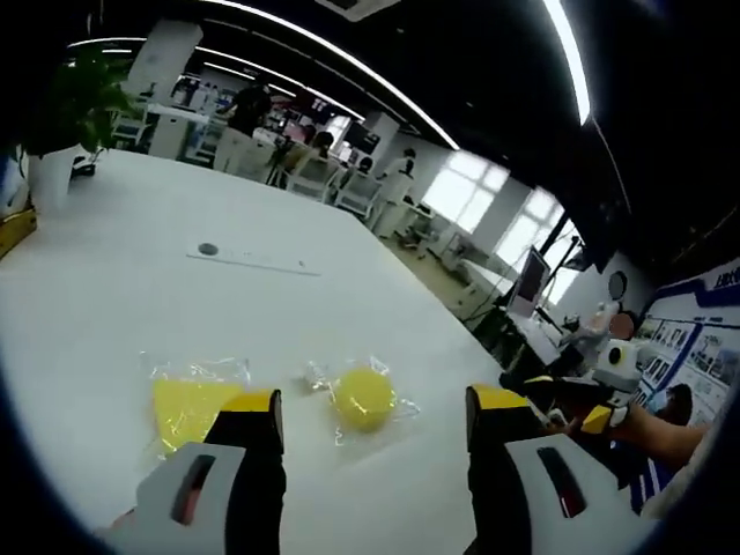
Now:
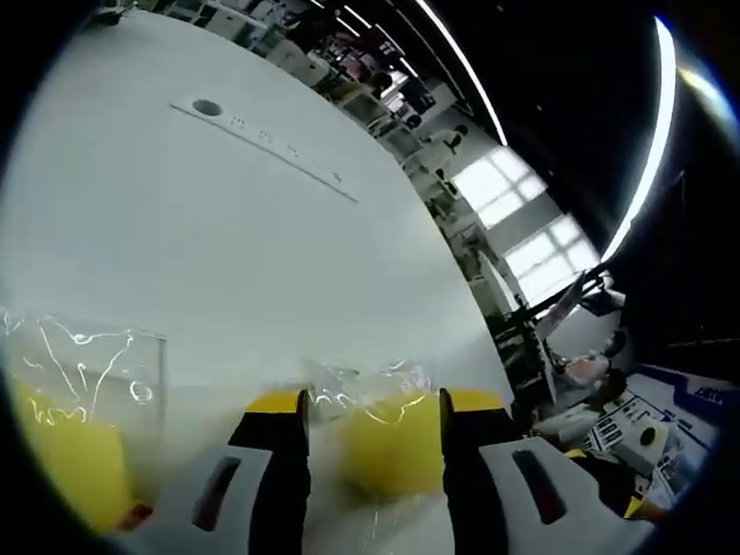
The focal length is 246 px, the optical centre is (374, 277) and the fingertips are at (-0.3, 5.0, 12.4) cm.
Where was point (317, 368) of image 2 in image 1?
[308, 367]
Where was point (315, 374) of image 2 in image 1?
[307, 371]
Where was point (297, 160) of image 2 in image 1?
[275, 263]
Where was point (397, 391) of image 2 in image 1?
[362, 366]
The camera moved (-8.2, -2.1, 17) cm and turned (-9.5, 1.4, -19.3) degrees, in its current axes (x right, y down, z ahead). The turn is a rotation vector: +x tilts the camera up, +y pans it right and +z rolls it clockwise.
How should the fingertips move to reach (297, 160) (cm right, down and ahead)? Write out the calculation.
Match in image 1: (275, 263)
Lens distortion: too large to triangulate
Depth by eye ≈ 27.5 cm
Right of the camera ≈ -9.8 cm
Down from the camera ≈ -14.9 cm
Offset = (right, down, depth) - fingertips = (-9.8, -14.9, 27.5) - (-0.3, 5.0, 12.4) = (-9.5, -19.9, 15.1) cm
Would the fingertips close on that exact spot? no
